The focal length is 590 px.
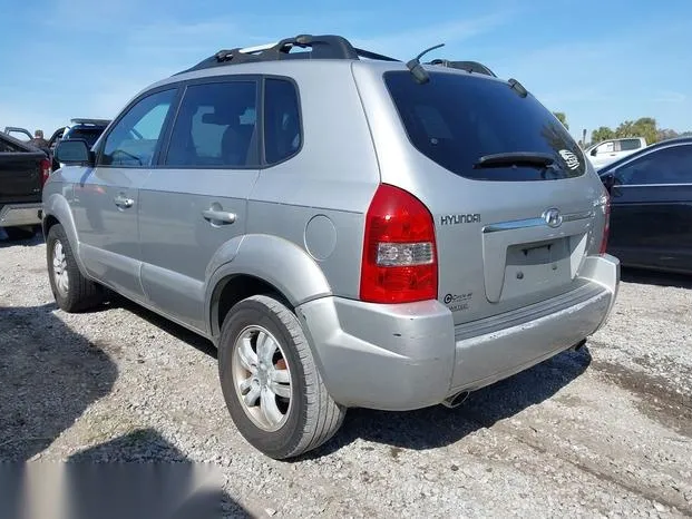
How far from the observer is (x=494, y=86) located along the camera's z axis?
3.09 meters

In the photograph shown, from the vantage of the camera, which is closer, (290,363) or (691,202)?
(290,363)

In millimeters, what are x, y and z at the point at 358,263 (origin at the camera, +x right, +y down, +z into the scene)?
(47, 15, 2281)

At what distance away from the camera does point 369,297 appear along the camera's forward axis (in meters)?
2.28

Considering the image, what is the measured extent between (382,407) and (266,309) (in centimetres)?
67

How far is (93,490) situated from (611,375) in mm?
3112

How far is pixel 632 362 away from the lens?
408cm

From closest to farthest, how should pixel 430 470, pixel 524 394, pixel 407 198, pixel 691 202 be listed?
1. pixel 407 198
2. pixel 430 470
3. pixel 524 394
4. pixel 691 202

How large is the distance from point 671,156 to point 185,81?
507 cm

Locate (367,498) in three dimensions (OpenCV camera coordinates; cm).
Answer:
(9, 102, 253)

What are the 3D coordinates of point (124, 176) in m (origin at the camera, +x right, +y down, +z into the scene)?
(-1.44, -0.54, 3.85)

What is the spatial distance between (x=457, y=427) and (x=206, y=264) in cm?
157

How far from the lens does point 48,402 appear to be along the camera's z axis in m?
3.38

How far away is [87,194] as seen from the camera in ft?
14.1

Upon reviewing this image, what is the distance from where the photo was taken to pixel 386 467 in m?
2.77

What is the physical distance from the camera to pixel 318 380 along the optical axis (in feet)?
8.25

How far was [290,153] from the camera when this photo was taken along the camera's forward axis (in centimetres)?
271

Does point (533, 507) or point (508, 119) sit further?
point (508, 119)

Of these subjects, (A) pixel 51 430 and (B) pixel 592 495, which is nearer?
(B) pixel 592 495

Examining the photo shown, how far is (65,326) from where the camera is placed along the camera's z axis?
4694mm

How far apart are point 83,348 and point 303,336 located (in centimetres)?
241

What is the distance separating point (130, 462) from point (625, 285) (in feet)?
17.3

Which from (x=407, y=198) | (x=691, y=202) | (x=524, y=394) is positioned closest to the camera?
(x=407, y=198)
